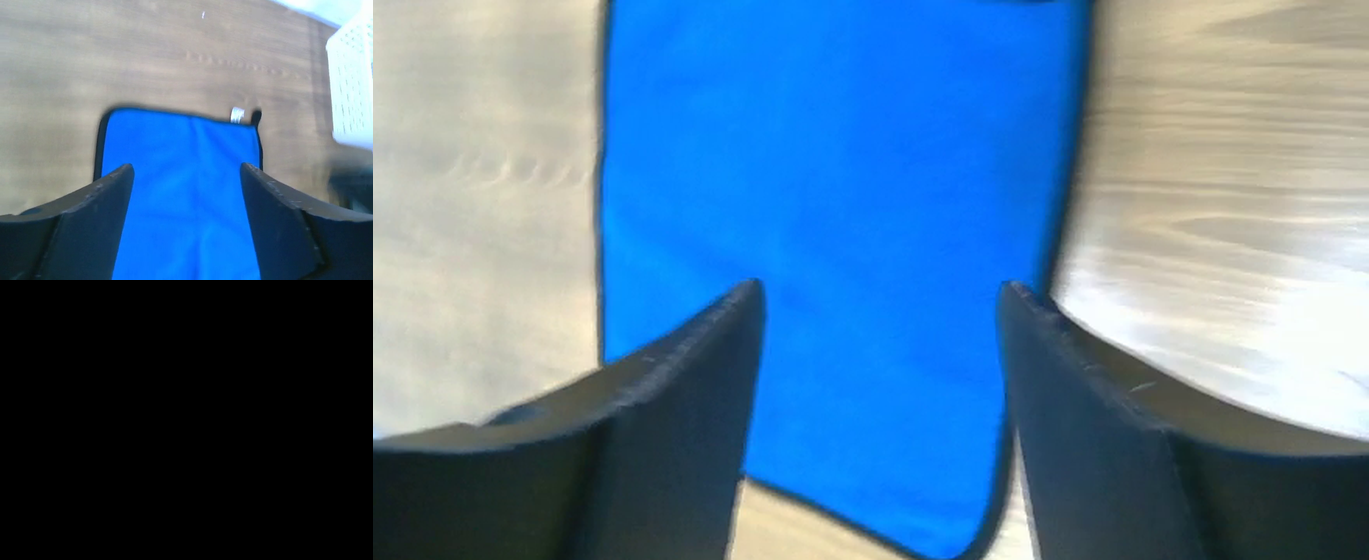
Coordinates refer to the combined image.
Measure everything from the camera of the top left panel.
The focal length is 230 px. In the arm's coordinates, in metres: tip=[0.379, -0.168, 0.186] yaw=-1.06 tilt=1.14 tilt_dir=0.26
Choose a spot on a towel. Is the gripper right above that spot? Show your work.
Towel: pixel (181, 151)
Spot straight below the gripper: (125, 174)
Gap right in the picture ≈ 0.082 m
Gap up in the picture ≈ 0.036 m
Picture right, in the arm's axes = (cos(yaw), sin(yaw)) = (cos(-1.06), sin(-1.06)) = (0.489, -0.872)
Picture up, in the arm's axes = (-sin(yaw), cos(yaw)) = (0.872, 0.489)
Move = gap right × picture right + gap up × picture up = 0.082 × (0.489, -0.872) + 0.036 × (0.872, 0.489) = (0.071, -0.054) m
New position = tip + move = (0.379, -0.168) + (0.071, -0.054) = (0.450, -0.222) m
Length of the move = √(0.071² + (-0.054)²) = 0.089 m
Lined up (within 0.02 m)? 0.089 ≥ 0.02, so no
